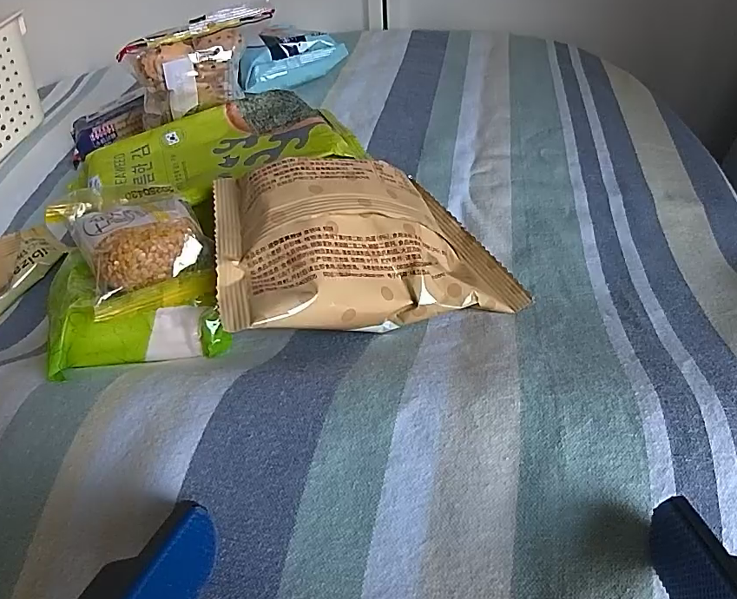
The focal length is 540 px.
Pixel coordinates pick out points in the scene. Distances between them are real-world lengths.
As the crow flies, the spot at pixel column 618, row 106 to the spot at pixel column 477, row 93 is 3.9 inches.
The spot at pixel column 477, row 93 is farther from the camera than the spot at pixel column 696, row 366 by 7.2 inches.
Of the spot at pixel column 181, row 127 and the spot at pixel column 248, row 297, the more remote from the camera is the spot at pixel column 181, row 127.
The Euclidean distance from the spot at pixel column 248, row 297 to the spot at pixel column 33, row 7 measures 19.0 inches.
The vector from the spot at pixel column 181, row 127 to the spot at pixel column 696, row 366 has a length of 10.4 inches.
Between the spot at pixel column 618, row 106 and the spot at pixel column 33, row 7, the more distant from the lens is the spot at pixel column 33, row 7.
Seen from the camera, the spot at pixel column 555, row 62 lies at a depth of 14.7 inches.
